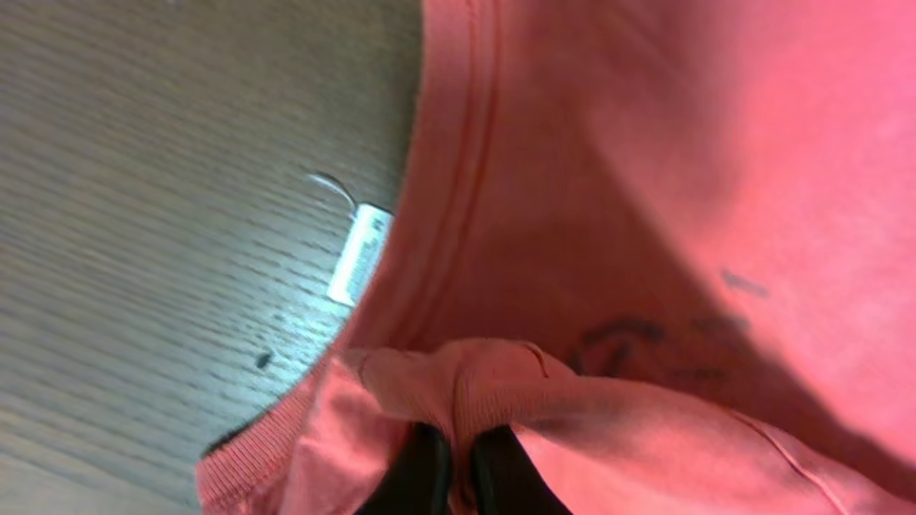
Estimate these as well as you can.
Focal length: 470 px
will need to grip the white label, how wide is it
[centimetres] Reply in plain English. The real-world width of the white label is close to 1.1 centimeters.
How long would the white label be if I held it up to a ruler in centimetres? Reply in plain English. The longest side of the white label is approximately 3.2 centimeters.
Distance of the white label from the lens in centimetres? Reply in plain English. In this image, the depth of the white label is roughly 14.5 centimeters.
